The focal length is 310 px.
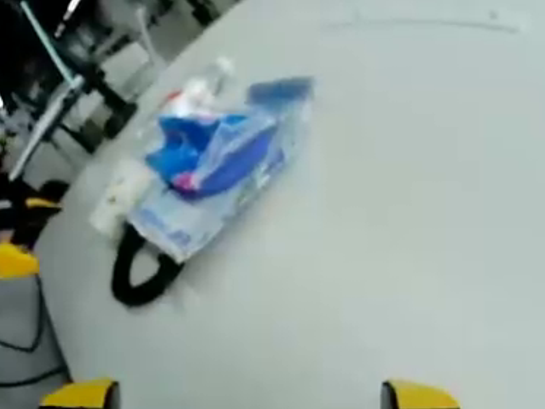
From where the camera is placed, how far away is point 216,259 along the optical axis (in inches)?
9.58

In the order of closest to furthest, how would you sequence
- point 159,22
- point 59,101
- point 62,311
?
point 62,311, point 59,101, point 159,22

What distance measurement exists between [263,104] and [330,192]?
145mm

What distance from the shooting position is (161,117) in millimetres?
331

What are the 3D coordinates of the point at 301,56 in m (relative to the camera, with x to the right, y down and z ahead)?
(0.042, -0.198, 0.379)

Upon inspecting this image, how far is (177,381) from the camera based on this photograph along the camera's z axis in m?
0.191

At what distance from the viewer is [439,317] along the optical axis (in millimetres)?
141

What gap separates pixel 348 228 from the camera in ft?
0.663

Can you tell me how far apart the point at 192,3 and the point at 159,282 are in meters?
4.618

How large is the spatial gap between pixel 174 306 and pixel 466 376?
0.711ft

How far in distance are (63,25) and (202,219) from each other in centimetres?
516.0

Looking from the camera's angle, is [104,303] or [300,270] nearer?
[300,270]

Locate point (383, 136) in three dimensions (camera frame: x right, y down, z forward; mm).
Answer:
(88, -56, 233)

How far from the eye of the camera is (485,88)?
8.24 inches

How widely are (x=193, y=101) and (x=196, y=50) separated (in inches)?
15.26

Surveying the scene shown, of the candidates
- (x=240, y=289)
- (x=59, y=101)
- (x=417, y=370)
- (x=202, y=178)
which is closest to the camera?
(x=417, y=370)

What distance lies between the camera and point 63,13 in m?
3.224

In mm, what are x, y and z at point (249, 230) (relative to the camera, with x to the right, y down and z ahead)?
(-18, 20, 244)

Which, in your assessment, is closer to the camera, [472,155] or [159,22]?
[472,155]

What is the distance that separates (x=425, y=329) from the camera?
0.141 meters

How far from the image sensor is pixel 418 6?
13.21 inches

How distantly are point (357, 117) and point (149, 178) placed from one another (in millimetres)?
210

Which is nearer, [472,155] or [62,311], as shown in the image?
[472,155]
